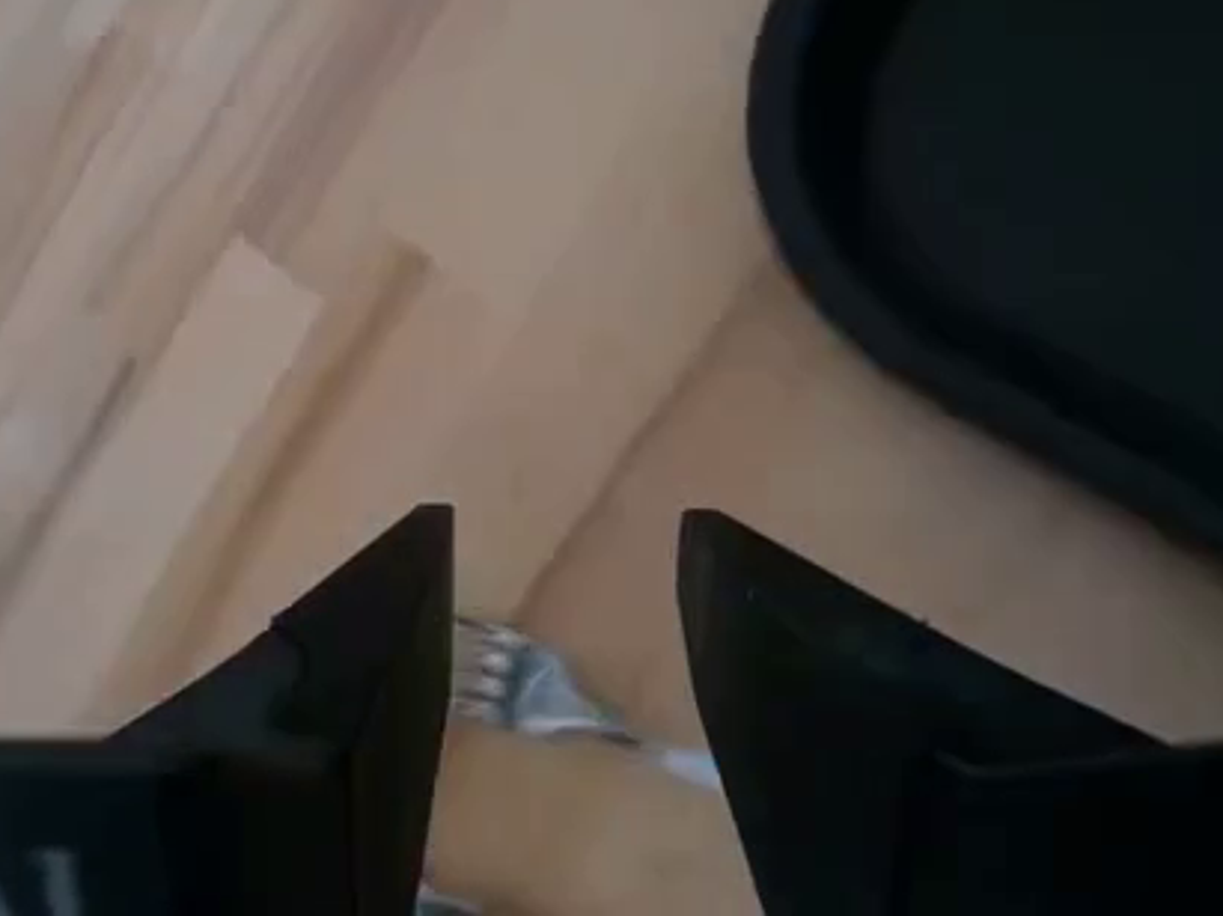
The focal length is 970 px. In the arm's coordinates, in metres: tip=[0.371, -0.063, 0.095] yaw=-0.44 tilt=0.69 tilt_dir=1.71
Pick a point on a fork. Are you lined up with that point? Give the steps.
Fork: at (519, 694)
Spot straight below the gripper: (736, 575)
Error right in the image: about -0.050 m
Error up in the image: about -0.026 m
Image right, in the arm's axes = (cos(yaw), sin(yaw)) = (cos(-0.44), sin(-0.44)) = (0.905, -0.426)
Image up, in the arm's axes = (-sin(yaw), cos(yaw)) = (0.426, 0.905)
Move = error right * image right + error up * image up = -0.050 * (0.905, -0.426) + (-0.026) * (0.426, 0.905) = (-0.056, -0.002) m
Target = tip + move = (0.371, -0.063) + (-0.056, -0.002) = (0.315, -0.065) m
Distance to move = sqrt((-0.056)^2 + (-0.002)^2) = 0.056 m
Lined up (within 0.02 m)? 0.056 >= 0.02, so no
